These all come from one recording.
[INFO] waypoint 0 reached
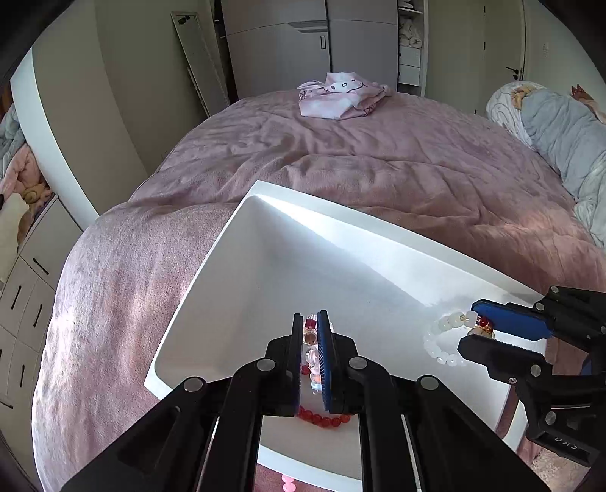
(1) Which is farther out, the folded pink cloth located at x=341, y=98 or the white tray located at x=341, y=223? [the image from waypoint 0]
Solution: the folded pink cloth
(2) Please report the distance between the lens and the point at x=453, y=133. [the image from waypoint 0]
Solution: 59.7 cm
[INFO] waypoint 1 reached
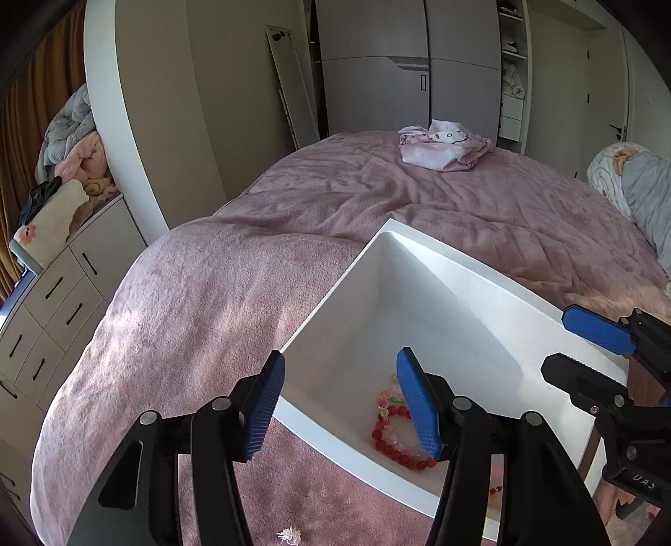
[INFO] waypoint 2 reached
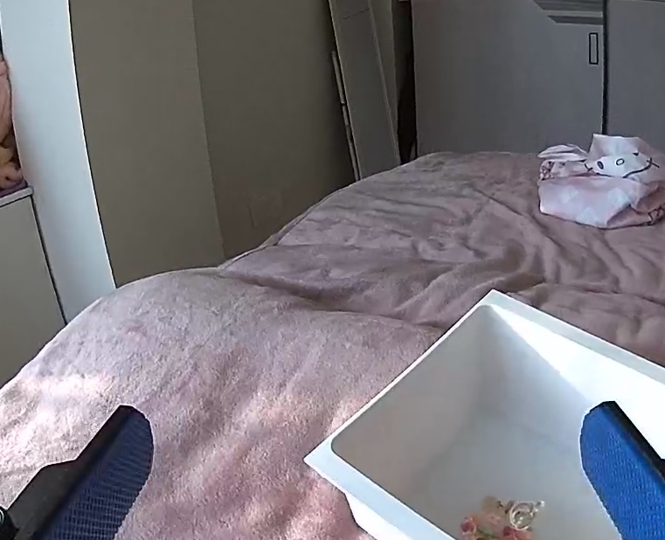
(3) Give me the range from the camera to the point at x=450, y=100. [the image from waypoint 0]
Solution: 153.4 cm
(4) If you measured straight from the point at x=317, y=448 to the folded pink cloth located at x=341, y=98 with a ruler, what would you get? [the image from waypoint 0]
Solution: 79.0 cm
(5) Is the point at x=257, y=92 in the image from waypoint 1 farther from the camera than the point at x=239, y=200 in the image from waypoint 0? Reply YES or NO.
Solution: YES
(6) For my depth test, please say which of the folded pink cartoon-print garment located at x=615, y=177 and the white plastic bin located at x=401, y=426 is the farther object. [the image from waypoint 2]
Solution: the folded pink cartoon-print garment
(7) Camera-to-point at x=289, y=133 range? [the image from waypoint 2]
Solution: 187.0 cm
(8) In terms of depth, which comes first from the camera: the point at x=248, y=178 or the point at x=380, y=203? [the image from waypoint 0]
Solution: the point at x=380, y=203
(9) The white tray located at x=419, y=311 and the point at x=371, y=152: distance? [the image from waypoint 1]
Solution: 67.6 cm
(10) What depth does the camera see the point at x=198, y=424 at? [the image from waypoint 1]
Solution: 6.3 cm
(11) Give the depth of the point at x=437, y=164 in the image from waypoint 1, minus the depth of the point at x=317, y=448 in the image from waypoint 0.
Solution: 48.3 cm
